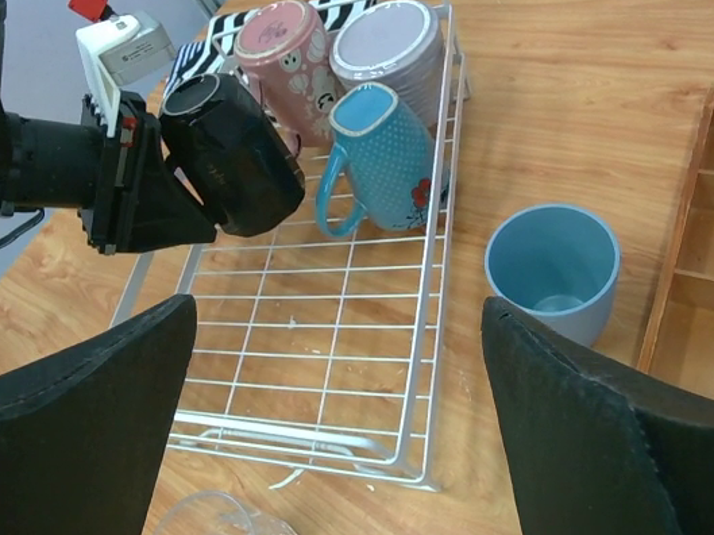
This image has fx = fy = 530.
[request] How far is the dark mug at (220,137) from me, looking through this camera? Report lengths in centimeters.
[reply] Looking through the camera, the dark mug at (220,137) is about 36.5 cm away.
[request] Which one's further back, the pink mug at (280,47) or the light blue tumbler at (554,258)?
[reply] Comparing how far the pink mug at (280,47) and the light blue tumbler at (554,258) are from the camera, the farther is the pink mug.
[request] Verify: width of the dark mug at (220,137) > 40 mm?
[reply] Yes.
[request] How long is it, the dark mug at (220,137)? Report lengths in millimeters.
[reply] Along its longest axis, the dark mug at (220,137) measures 125 mm.
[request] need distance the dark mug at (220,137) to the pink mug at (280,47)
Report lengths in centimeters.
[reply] As the crow flies, the dark mug at (220,137) to the pink mug at (280,47) is 13.0 cm.
